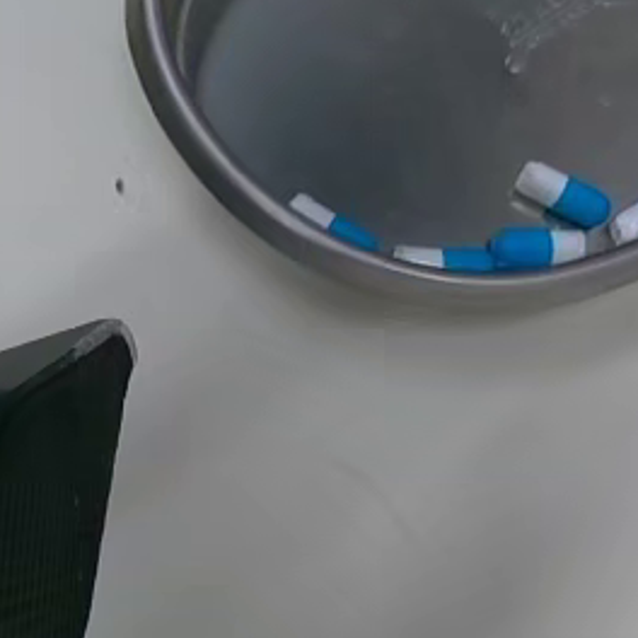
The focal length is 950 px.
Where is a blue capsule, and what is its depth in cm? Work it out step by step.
Location: (525, 247)
Opposite edges: (491, 248), (586, 248)
Apparent span = 586 − 491 = 95 px
Real span ≈ 1.8 cm
Distance from the camera = focal length × real span / apparent span = 950 × 1.8 / 95 = 18.0 cm
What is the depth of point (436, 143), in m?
0.189
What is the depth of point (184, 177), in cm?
17.9
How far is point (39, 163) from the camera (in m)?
0.177
